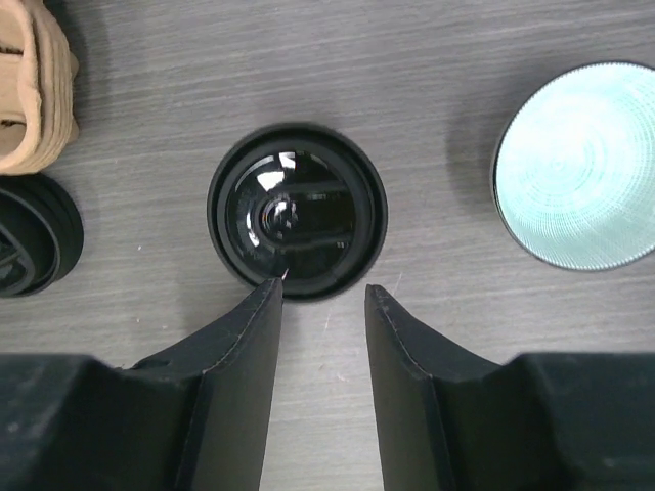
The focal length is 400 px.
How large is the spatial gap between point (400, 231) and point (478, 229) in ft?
0.18

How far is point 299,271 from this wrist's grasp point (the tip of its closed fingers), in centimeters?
4.1

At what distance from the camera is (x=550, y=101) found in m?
0.23

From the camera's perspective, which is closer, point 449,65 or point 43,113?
point 43,113

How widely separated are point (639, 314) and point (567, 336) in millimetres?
52

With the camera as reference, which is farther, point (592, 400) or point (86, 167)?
point (86, 167)

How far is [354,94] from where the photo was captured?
0.883ft

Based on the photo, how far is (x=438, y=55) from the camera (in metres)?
0.26

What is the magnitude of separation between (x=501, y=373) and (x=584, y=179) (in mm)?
263

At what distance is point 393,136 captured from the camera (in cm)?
27.3

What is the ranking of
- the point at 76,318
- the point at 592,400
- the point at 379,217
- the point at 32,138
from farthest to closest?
the point at 76,318
the point at 32,138
the point at 379,217
the point at 592,400

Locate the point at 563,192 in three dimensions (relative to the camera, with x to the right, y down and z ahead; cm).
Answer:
(15.1, -3.4, 25.7)

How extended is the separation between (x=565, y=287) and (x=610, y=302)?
35 millimetres

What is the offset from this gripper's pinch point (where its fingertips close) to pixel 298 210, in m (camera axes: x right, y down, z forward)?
(-0.011, -0.034, 0.032)

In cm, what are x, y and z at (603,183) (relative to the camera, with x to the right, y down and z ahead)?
(17.2, -3.9, 24.9)

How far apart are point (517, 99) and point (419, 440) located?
26.2cm

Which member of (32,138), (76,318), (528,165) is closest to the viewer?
(32,138)

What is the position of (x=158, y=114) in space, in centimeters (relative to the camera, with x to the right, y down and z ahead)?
(-12.0, -9.2, 27.8)

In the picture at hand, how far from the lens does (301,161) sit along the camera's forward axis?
0.585ft

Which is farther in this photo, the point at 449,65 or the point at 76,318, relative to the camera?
the point at 76,318

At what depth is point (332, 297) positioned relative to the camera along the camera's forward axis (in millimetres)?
197

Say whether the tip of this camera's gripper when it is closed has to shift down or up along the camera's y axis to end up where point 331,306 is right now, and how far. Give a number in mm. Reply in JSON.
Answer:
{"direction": "down", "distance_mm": 28}

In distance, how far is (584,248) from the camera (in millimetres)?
236

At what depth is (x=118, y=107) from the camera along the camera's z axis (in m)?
0.28

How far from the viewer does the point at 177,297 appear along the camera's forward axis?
30.4 cm

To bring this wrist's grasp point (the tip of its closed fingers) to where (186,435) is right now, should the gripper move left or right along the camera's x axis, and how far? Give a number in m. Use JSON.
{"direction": "left", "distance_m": 0.018}

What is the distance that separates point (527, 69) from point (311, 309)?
0.22 metres
